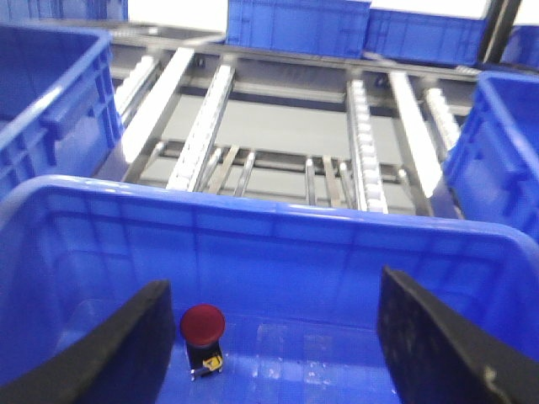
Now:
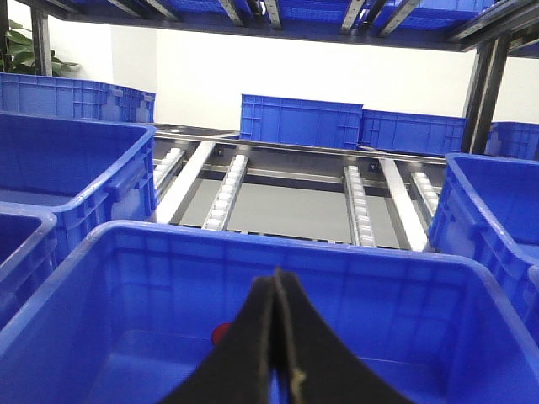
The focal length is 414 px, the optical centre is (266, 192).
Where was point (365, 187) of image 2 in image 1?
[371, 107]
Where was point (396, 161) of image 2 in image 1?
[408, 75]
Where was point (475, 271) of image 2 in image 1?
[519, 246]
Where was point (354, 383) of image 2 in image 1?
on the gripper
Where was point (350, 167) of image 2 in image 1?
[354, 83]
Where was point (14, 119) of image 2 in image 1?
out of view
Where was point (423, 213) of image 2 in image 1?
[436, 139]
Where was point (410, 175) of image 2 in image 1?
[423, 92]
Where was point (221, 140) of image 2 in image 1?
[203, 46]
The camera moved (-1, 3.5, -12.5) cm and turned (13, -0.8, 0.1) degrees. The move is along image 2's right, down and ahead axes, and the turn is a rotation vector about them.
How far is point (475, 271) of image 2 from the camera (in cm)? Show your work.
Match in image 1: (519, 246)
Lens distortion: small
Without the rotation = (519, 246) rotated by (-13, 0.8, -0.1) degrees = (542, 347)
Shift in y = 347 − 271 = 76 px
Pixels from centre = 347 − 192 = 155 px
Depth = (focal length × move down − pixels from centre × move ahead) ÷ shift = (414 × 3.5 − 155 × (-12.5)) ÷ 76 = (1449 − (-1937.5)) ÷ 76 = 3386.5 ÷ 76 = 44.6 cm
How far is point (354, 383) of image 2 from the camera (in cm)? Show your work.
Match in image 1: it moves with the camera, so can't triangulate
Depth by eye ≈ 6.5 cm
